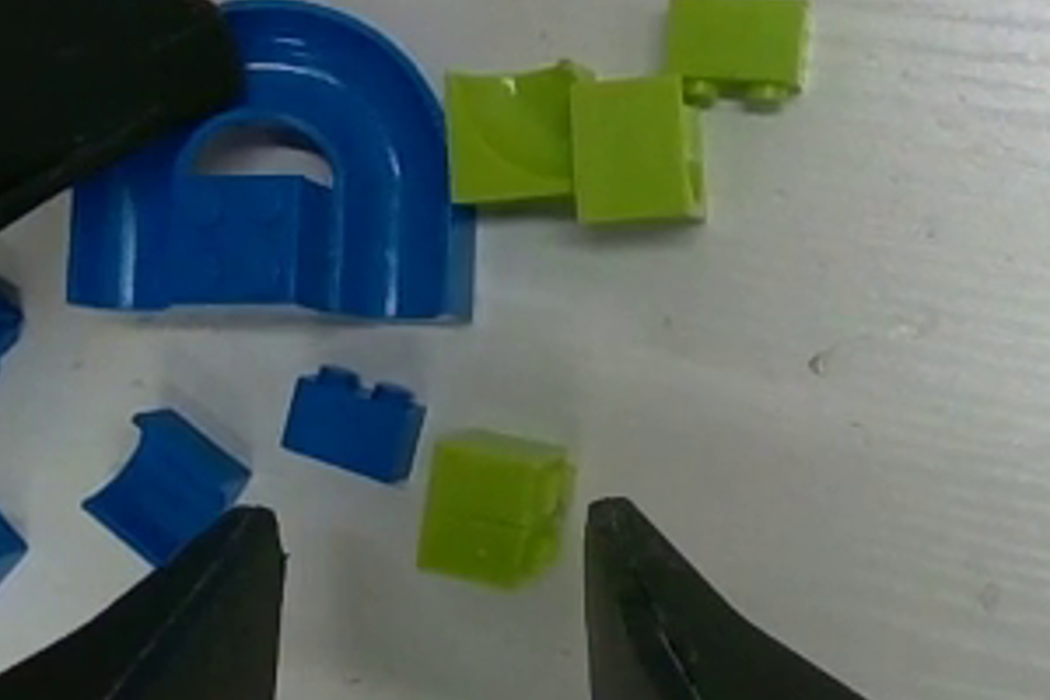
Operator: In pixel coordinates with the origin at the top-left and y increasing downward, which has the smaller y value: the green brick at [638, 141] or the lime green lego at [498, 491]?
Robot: the green brick
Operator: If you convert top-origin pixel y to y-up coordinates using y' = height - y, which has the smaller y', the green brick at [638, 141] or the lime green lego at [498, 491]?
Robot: the lime green lego
